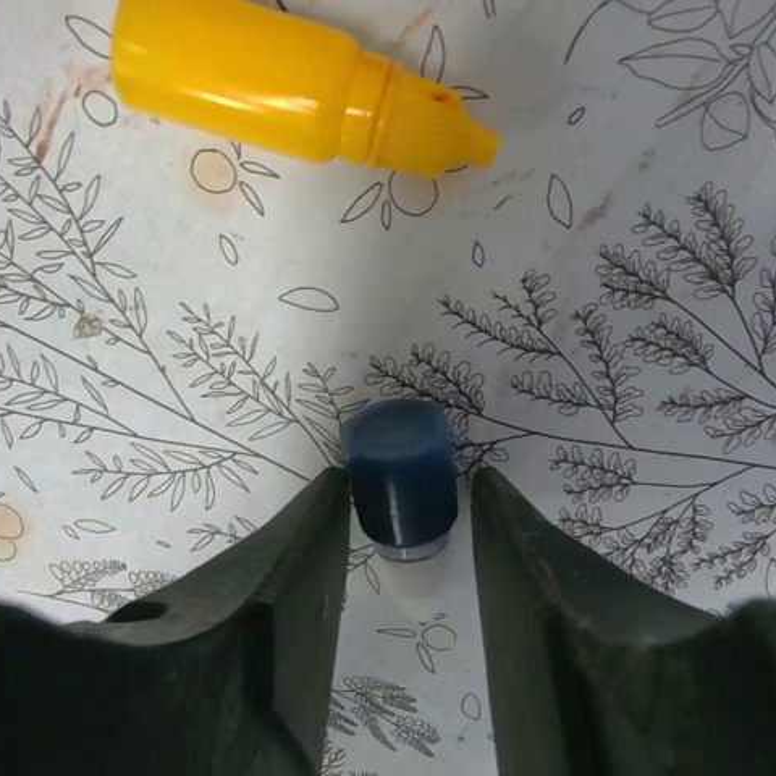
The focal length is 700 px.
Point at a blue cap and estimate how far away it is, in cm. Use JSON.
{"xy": [398, 453], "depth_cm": 13.1}
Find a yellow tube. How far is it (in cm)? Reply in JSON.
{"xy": [227, 65], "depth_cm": 10.4}
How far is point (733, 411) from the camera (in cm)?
14.3
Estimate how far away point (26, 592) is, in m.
0.169
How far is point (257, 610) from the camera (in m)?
0.075
